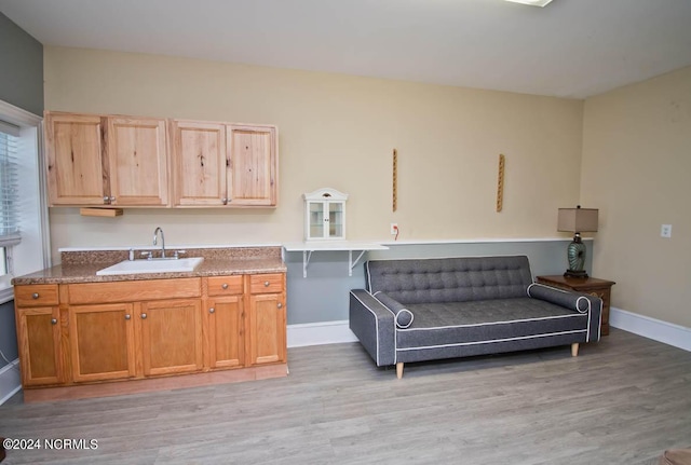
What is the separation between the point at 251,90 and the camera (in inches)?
126

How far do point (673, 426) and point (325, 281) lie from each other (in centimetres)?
270

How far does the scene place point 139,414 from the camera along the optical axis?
2264 mm

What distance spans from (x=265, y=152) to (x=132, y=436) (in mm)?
2185

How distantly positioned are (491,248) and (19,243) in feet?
14.4

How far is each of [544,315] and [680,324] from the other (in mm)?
1561

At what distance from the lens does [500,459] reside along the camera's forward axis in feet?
6.18

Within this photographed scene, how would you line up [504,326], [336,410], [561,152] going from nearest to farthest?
[336,410], [504,326], [561,152]

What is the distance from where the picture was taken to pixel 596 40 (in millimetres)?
2713

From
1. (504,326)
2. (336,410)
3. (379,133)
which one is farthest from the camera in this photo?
(379,133)

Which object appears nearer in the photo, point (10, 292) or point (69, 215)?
point (10, 292)

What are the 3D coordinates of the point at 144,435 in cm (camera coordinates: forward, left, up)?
(206, 122, -123)

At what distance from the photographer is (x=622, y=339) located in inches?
140

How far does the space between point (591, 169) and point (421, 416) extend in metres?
3.71

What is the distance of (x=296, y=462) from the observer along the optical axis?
185 centimetres

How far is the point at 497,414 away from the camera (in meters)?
2.28

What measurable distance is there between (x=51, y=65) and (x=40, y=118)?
19.5 inches

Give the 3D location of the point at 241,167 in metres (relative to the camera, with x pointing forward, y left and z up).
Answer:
(2.89, 0.88, 0.55)

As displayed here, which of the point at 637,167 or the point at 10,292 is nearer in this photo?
the point at 10,292

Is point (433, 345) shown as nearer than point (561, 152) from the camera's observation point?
Yes

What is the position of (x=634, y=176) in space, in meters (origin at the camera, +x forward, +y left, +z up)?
(3.73, -3.16, 0.61)

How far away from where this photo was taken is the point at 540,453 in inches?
75.8

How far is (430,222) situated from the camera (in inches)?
147
